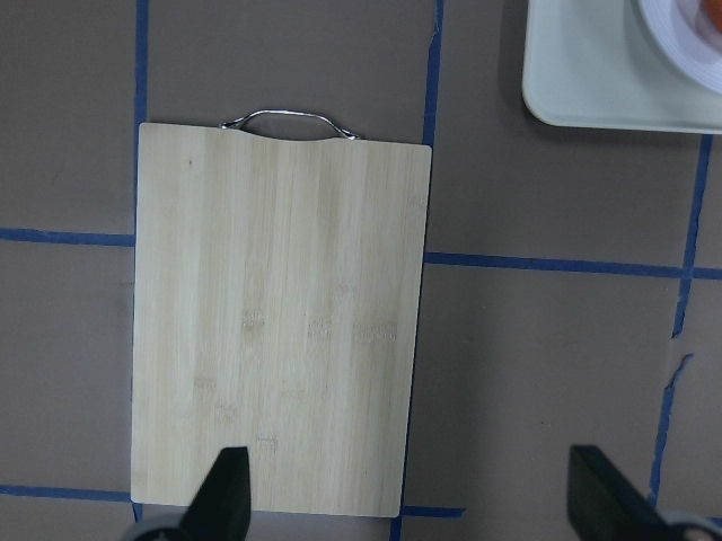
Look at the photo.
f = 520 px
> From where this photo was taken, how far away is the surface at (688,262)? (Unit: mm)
Looks like 458 mm.
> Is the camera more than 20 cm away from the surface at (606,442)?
yes
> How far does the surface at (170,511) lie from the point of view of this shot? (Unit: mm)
The camera is 479 mm from the surface at (170,511).
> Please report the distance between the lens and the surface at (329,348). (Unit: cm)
It's 45.3 cm away.
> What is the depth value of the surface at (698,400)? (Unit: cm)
Depth: 47.5 cm.
